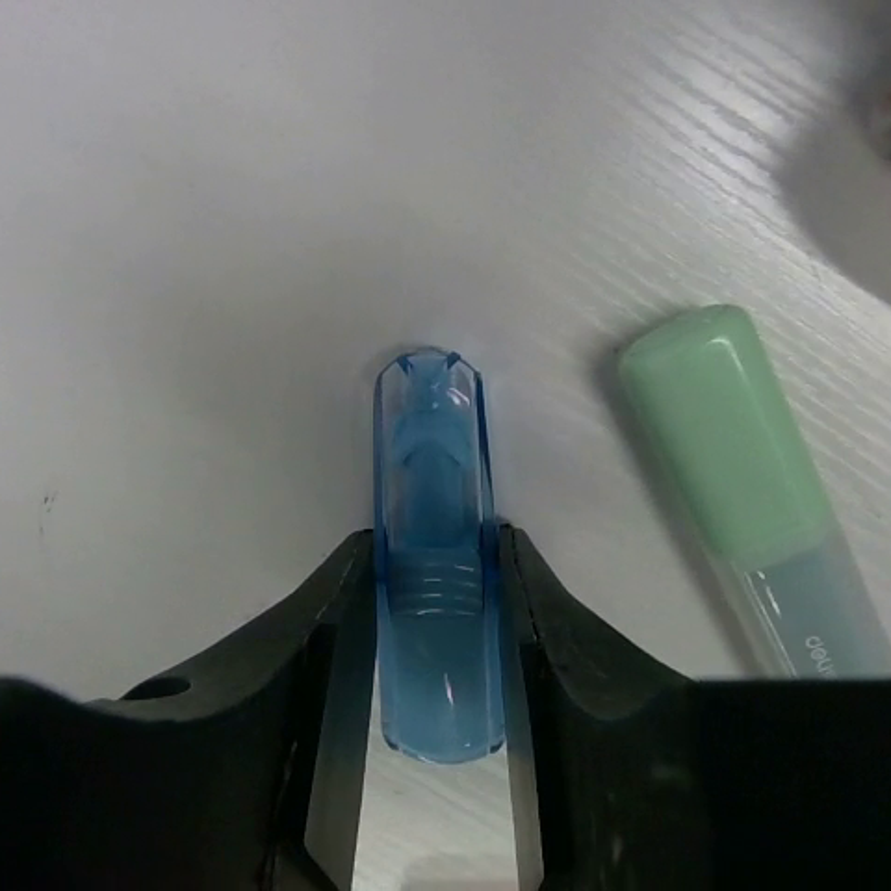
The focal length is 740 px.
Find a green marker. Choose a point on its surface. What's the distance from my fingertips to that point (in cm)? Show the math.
Where the fingertips would meet: pixel (439, 546), depth ≈ 14.9 cm
Green marker: pixel (698, 379), depth ≈ 12.3 cm
Ahead = object depth - fingertip depth = 12.3 - 14.9 = -2.6 cm
Right of the fingertips ≈ 4.4 cm
Down from the fingertips ≈ -3.1 cm
Straight-line distance = √(ahead² + right² + down²) = √((-2.6)² + 4.4² + (-3.1)²) = 6.0 cm
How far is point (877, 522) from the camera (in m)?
0.141
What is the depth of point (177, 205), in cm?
13.7
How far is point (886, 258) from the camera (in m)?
0.129
